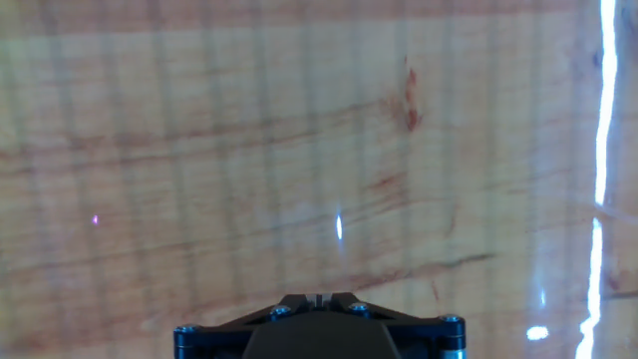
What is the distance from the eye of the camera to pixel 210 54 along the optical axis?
1.233ft

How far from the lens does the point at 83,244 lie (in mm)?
399

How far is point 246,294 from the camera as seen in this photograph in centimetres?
42.3

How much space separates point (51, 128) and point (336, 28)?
0.25m

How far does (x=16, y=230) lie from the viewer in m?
0.39

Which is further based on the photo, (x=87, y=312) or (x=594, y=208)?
(x=594, y=208)

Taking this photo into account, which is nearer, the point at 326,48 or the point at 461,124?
the point at 326,48

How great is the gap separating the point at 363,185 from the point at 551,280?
216 mm

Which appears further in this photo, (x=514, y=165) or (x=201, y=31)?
(x=514, y=165)

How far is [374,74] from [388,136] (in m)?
0.06

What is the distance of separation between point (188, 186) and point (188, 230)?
4.0cm

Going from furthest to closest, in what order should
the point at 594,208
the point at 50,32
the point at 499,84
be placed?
the point at 594,208 > the point at 499,84 > the point at 50,32

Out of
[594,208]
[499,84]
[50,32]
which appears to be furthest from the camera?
[594,208]

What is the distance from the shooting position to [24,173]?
15.05 inches

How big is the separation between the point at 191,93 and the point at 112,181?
0.10m

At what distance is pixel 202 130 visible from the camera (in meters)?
0.39

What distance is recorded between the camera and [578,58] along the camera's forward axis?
1.330 feet

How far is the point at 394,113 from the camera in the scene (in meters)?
0.40

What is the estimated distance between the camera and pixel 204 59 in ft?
1.23

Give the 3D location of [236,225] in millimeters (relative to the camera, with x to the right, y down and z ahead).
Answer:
(-78, 36, 409)

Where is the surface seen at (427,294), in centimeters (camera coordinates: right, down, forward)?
(10.2, 10.6, 44.1)

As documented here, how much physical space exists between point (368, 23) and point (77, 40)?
9.37 inches

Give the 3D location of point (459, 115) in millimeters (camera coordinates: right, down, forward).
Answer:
(123, -64, 406)
